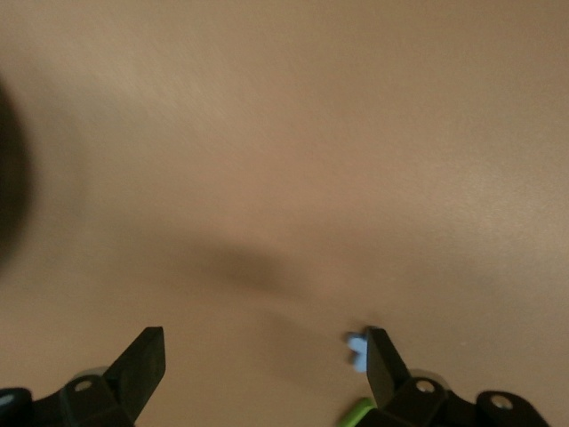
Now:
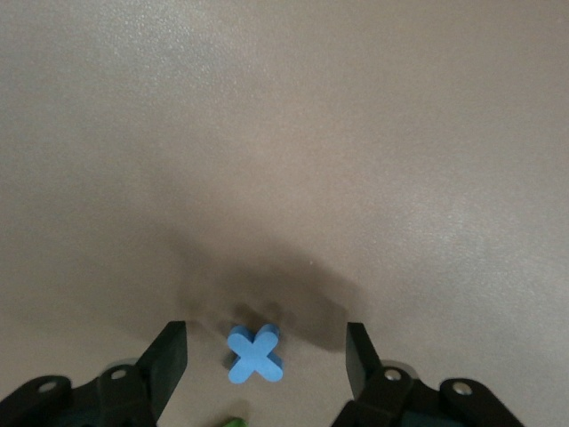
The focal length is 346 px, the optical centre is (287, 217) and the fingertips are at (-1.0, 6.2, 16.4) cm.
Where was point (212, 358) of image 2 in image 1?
[336, 358]
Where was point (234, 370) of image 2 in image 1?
[358, 364]
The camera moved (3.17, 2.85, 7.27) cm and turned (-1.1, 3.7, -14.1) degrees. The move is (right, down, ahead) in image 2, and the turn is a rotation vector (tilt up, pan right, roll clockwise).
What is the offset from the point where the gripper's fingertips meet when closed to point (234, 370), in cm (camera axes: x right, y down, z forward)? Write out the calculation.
Same point in image 1: (358, 364)
Lens distortion: small
Without the rotation = (358, 364) rotated by (1.1, -3.7, 14.1) degrees = (298, 365)
Parallax in x = 298 - 234 = 64 px
Pixels from centre = 298 - 287 = 11 px
Depth = (focal length * move right - pixels from centre * move ahead) / parallax = (346 * 3.17 - 11 * 7.27) / 64 = (1096.82 - 79.97) / 64 = 1016.85 / 64 = 15.9 cm
Right of the camera = (x - centre x) * depth / focal length = (234 - 287) * 15.9 / 346 = -2.4 cm
Down from the camera = (y - centre y) * depth / focal length = (370 - 217) * 15.9 / 346 = 7.0 cm
Offset = (right, down, depth) - fingertips = (-2.4, 7.0, 15.9) - (-1.0, 6.2, 16.4) = (-1.4, 0.8, -0.5) cm
Would the fingertips close on that exact spot? yes
